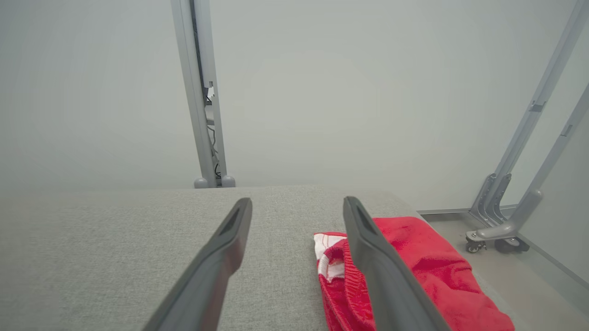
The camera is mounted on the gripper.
Quick one: depth of the spot at column 240, row 247? Roughly is fine. About 3 inches.
Which is nearer to us in this shot, the grey metal post at column 199, row 101 or the garment at column 427, row 275? The garment.
I want to know how far the garment at column 427, row 275 is from the spot at column 240, row 247. Roughly is fine. About 8 inches.
Now determine: the spot at column 390, row 144 or the spot at column 230, row 264, which is farther from the camera? The spot at column 390, row 144.
